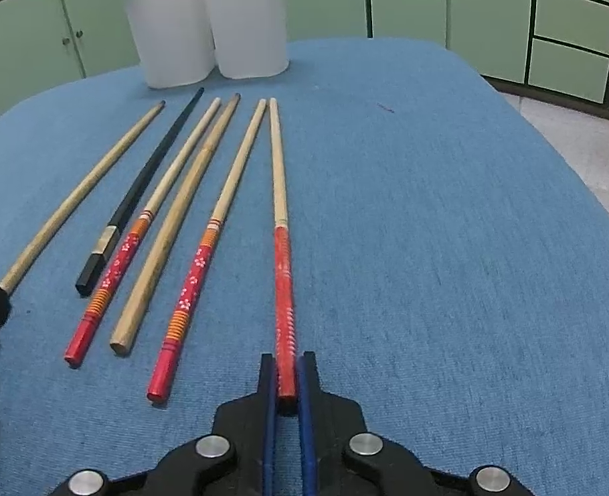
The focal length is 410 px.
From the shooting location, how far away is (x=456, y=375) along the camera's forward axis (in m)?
0.12

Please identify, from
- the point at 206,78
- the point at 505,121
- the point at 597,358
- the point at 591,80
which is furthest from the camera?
the point at 591,80

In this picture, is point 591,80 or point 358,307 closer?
point 358,307

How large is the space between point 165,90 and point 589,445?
40.7 centimetres

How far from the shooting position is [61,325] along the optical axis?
0.15 m

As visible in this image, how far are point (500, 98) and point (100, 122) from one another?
0.34 metres

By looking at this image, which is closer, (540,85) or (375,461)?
(375,461)

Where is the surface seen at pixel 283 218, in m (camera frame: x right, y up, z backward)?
(-0.009, 0.013, -0.181)

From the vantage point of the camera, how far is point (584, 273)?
0.473 feet

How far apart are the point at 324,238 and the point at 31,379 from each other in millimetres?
133

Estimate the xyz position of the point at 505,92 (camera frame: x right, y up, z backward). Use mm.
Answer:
(915, 706, -1610)

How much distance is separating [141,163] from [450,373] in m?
0.22

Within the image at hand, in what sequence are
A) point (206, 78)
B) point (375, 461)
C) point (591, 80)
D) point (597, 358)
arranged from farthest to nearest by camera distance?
point (591, 80), point (206, 78), point (597, 358), point (375, 461)

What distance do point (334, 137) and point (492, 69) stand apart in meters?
1.72

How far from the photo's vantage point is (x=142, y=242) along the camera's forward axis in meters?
0.18

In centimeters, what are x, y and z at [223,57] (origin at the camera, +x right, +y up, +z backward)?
(-7.3, 17.5, -34.6)

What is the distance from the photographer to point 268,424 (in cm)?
8.6

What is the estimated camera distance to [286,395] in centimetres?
11.4

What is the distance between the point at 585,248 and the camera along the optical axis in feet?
0.51

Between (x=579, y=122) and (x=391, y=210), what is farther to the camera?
(x=579, y=122)

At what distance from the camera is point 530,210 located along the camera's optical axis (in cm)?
17.8

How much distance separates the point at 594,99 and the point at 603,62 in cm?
18.5

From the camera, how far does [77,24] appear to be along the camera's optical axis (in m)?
1.33
